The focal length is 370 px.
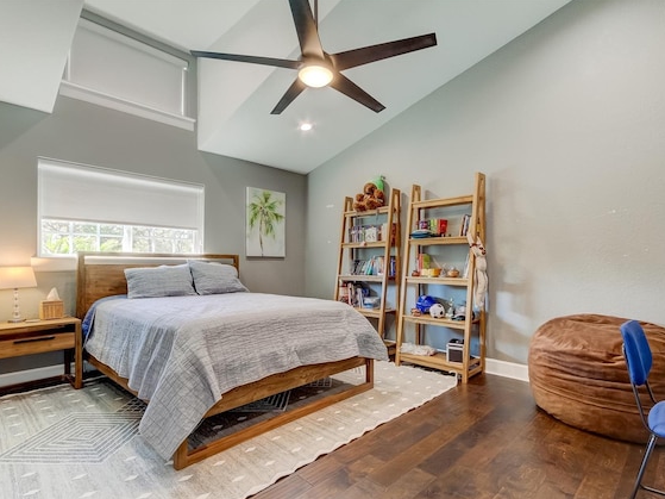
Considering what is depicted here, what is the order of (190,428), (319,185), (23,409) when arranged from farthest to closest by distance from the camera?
1. (319,185)
2. (23,409)
3. (190,428)

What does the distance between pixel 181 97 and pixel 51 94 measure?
1421 mm

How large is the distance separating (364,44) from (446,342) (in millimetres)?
3053

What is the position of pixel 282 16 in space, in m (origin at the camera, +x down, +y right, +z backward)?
(-1.99, -0.43, -3.15)

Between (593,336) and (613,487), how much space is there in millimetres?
1016

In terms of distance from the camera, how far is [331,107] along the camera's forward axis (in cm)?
407

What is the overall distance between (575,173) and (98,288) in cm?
446

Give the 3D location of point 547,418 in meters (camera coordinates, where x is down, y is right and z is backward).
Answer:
(1.18, 1.51, -2.56)

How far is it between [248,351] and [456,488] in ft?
4.32

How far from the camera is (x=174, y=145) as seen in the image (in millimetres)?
4169

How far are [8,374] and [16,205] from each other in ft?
4.68

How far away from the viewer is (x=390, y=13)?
10.1 feet

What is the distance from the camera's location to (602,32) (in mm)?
3056

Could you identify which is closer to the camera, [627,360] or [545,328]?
[627,360]

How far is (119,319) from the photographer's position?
274 centimetres

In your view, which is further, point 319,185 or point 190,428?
point 319,185

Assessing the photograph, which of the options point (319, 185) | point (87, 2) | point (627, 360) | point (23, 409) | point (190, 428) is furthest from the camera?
point (319, 185)

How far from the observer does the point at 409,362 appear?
3.92 metres

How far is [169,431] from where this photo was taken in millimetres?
1858

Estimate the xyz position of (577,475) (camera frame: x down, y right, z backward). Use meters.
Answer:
(1.15, 1.25, -1.87)

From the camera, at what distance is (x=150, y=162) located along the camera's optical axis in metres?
3.98

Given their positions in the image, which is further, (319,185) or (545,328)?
(319,185)

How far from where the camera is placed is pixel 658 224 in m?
2.77
